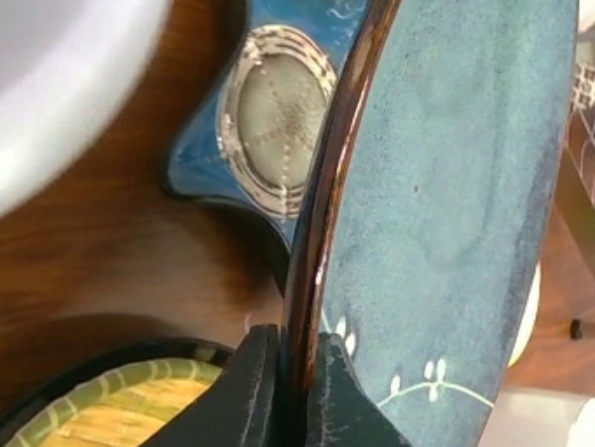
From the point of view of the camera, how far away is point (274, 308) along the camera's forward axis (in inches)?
15.33

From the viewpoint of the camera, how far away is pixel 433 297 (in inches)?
8.39

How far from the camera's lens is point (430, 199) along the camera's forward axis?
0.638 ft

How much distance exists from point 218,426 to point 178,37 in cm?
27.9

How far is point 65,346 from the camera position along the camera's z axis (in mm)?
298

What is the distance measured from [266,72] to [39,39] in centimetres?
23.3

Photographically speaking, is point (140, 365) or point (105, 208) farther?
point (105, 208)

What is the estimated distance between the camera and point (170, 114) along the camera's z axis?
335 millimetres

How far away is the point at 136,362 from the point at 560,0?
210 millimetres

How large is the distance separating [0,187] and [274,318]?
0.899 ft

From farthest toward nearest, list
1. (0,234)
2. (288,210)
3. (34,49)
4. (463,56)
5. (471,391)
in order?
(288,210) > (0,234) > (471,391) > (463,56) > (34,49)

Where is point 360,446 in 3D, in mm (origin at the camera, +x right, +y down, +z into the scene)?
(8, 27, 82)

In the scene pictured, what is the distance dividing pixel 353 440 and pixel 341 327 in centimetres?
8.4

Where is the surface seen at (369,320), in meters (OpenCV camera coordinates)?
(0.019, 0.026, 0.182)

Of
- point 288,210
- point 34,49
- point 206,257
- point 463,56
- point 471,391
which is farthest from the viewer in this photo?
point 288,210

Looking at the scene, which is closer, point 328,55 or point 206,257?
point 206,257

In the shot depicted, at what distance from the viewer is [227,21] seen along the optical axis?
0.36m

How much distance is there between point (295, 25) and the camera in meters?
0.38

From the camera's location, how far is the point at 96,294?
308mm

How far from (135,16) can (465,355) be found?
6.35 inches

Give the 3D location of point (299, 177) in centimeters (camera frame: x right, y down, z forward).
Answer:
(0.1, -2.6, 38.7)

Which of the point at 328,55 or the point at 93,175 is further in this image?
the point at 328,55

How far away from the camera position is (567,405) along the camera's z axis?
0.44 m
